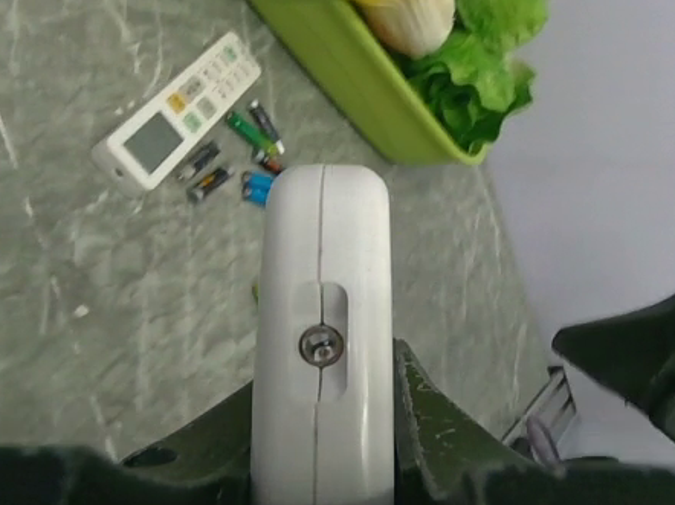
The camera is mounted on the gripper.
distance camera the grey-white remote control at x=179, y=112
(A) 0.369 m
(B) 0.524 m

(A)

I want the one farther from the camera, the surface at x=3, y=273 or the surface at x=524, y=389.
(A) the surface at x=524, y=389
(B) the surface at x=3, y=273

(A)

How far away does the surface at x=9, y=110 sit from the point where this was shot?
(A) 0.578 m
(B) 0.310 m

(B)

Measure how far the surface at x=9, y=110 and the table at x=14, y=305 are from each other.
(A) 0.099 m
(B) 0.057 m

(A)

For the log: distance between the surface at x=524, y=389 and the grey-white remote control at x=179, y=112?
(A) 0.878 m
(B) 0.531 m

(B)

Which is the far one, the surface at x=75, y=382 or the surface at x=335, y=400?
(A) the surface at x=75, y=382
(B) the surface at x=335, y=400

(A)

